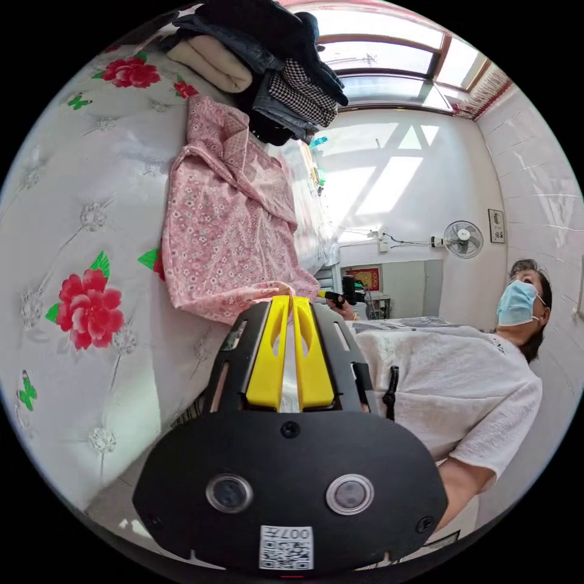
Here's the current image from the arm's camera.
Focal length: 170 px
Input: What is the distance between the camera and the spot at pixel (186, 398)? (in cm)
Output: 22.0 cm.
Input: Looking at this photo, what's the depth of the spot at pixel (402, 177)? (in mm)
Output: 1642 mm.
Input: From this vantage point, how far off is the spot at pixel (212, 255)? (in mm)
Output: 301 mm.
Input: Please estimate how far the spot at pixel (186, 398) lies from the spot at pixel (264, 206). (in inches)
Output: 21.2 in.
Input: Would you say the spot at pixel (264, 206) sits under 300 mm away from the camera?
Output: No.
